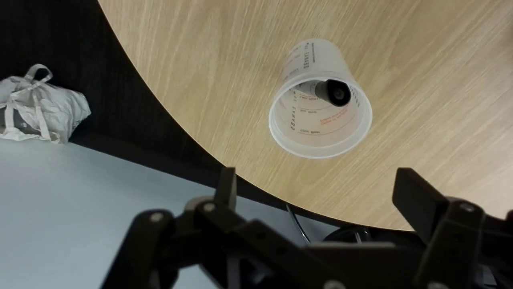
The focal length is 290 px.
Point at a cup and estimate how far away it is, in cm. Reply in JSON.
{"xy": [318, 129], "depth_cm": 32.3}
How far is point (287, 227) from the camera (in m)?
1.600
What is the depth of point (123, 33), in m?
0.344
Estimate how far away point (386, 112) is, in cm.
38.7
